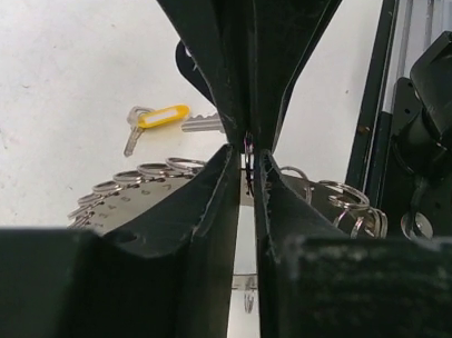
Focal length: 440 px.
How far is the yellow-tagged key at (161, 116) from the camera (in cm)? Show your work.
True size ≈ 4.8 cm
Edge pixels: (137, 123), (189, 110)
Apparent size = √((189 − 137)² + (123 − 110)²) = 54 px
Distance = focal length × true size ÷ apparent size = 440 × 4.8 ÷ 54 = 39.1 cm
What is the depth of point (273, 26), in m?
0.105
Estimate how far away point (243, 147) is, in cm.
15.6
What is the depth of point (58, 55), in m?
0.436
